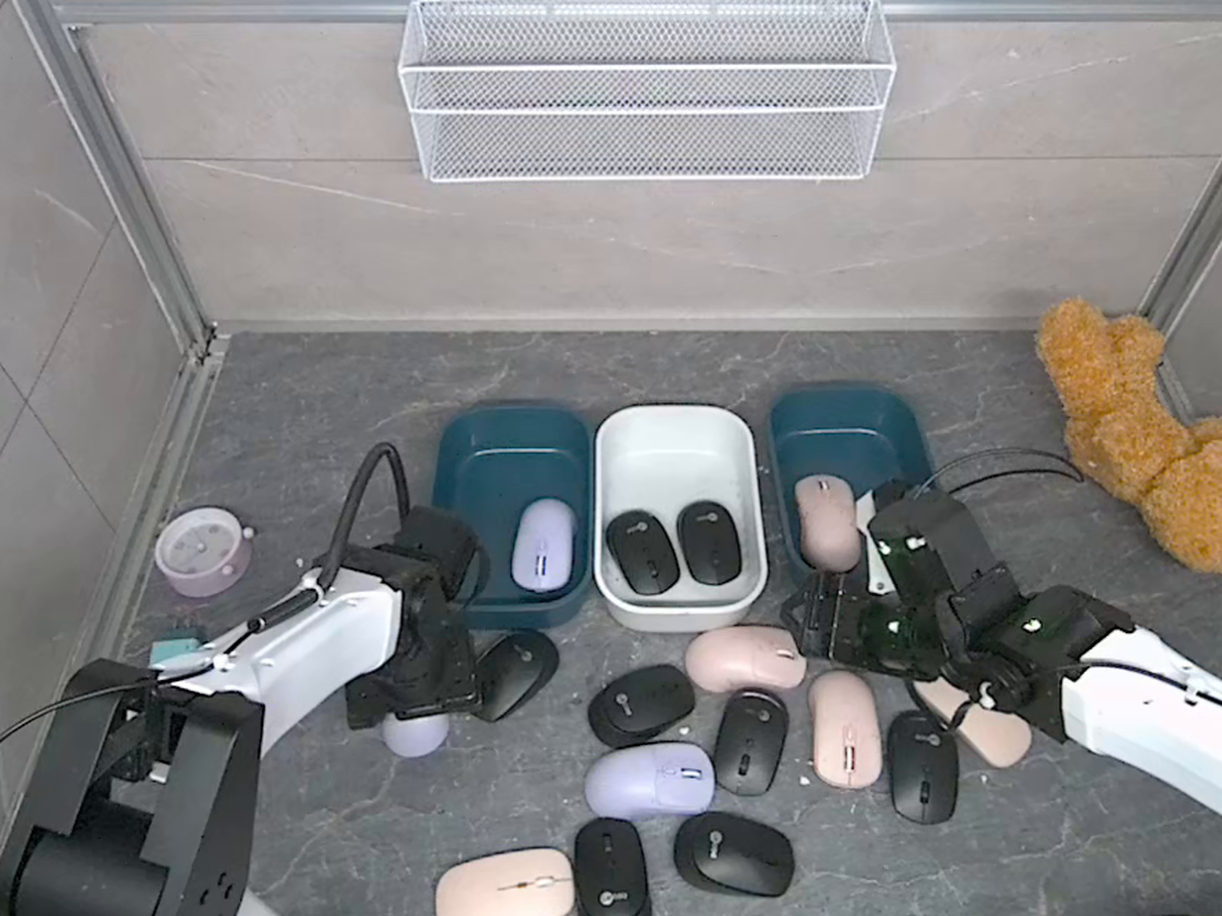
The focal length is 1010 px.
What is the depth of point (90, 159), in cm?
104.1
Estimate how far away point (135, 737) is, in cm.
49.9
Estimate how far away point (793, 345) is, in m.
1.223
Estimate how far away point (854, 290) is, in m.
1.237
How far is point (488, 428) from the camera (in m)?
1.061
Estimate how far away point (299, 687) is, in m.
0.554
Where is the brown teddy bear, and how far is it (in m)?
(1204, 497), 0.963 m
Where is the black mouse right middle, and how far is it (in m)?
(920, 745), 0.873 m
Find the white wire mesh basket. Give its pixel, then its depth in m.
(483, 100), 0.903 m
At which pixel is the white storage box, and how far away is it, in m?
(682, 506), 1.047 m
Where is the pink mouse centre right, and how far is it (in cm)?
(846, 727), 87.6 cm
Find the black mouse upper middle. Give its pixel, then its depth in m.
(632, 707), 0.895 m
